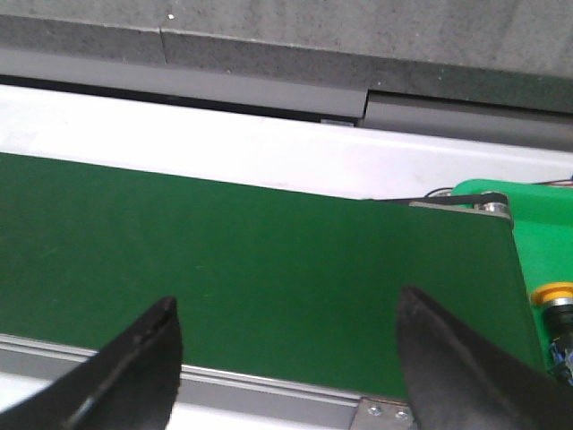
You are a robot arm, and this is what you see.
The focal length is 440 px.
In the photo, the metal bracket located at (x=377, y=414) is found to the right of the gripper.
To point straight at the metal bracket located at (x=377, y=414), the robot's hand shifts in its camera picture down.
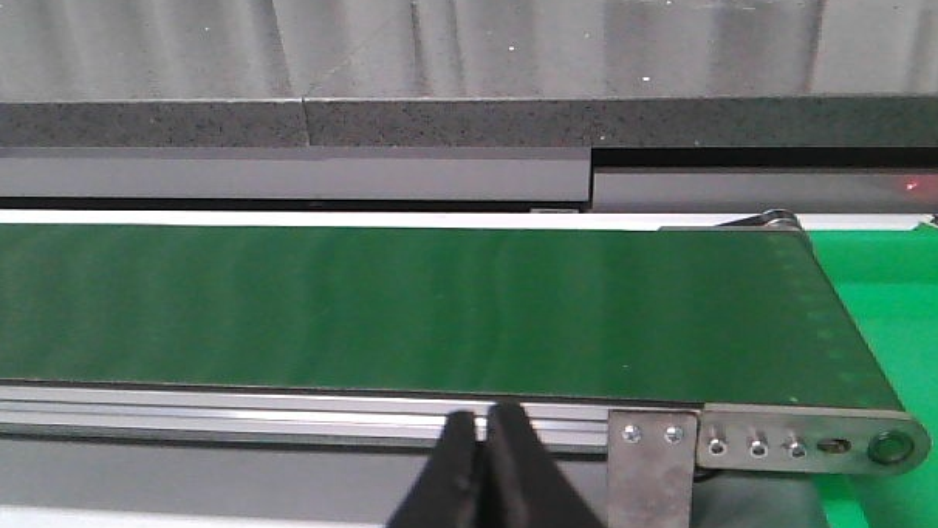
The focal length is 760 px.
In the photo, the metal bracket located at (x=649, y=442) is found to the right of the gripper.
